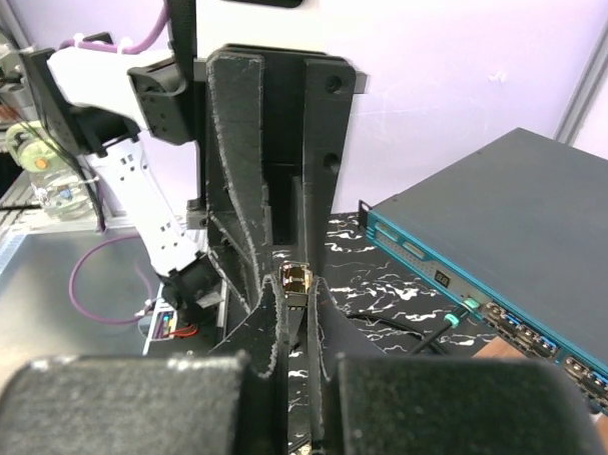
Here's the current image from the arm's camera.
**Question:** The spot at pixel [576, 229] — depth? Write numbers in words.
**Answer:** Thirty-eight centimetres.

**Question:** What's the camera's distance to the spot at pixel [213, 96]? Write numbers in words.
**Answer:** Sixteen centimetres.

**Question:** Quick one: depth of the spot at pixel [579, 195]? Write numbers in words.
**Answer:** Forty-two centimetres.

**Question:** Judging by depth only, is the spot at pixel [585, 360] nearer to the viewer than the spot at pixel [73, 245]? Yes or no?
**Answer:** Yes.

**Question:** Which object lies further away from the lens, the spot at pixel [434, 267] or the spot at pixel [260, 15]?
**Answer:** The spot at pixel [434, 267].

